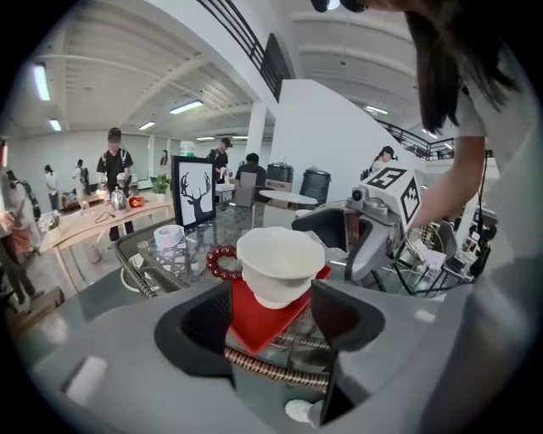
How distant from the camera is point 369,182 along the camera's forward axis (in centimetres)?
17.7

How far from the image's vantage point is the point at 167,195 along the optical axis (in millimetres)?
1108

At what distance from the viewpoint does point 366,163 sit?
95.60 inches

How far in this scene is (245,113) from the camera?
2.721 meters

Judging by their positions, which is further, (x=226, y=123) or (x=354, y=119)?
(x=226, y=123)

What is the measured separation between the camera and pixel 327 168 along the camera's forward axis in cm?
272.1

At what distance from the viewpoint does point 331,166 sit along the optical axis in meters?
2.687

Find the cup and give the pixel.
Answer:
(279, 263)

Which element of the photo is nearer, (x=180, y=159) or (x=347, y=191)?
(x=180, y=159)

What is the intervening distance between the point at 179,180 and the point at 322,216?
33.7cm

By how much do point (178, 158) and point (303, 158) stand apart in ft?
9.931

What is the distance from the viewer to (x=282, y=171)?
258.0 cm

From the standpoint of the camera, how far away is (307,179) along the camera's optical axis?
2494 millimetres

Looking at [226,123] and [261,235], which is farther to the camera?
[226,123]

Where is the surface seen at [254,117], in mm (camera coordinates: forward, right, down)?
(2215, -378, -2083)

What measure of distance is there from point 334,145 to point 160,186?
3256mm

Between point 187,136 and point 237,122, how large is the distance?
2.737 meters

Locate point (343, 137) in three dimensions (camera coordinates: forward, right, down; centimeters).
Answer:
(243.7, 160.3, -185.7)

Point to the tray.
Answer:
[260,322]
